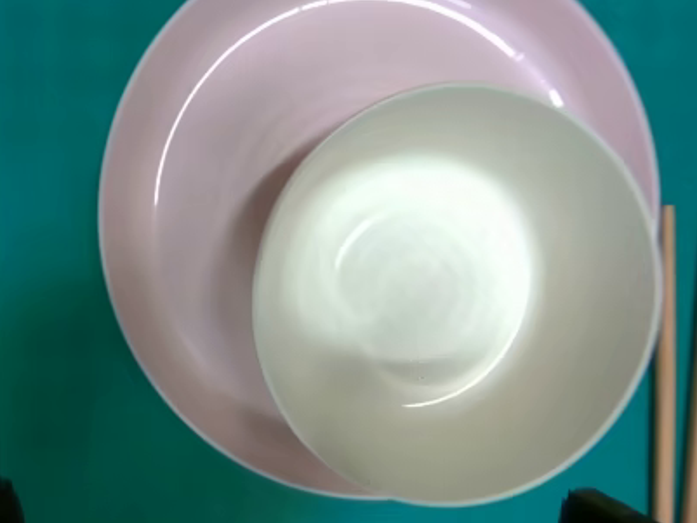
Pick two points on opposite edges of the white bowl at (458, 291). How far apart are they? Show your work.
True size ~ 12.0 cm
Opposite edges: (457, 86), (457, 503)
Size in the image = 503 - 86 = 417 px
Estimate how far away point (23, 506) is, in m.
0.20
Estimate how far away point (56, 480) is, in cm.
20.1
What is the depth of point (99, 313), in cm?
19.6
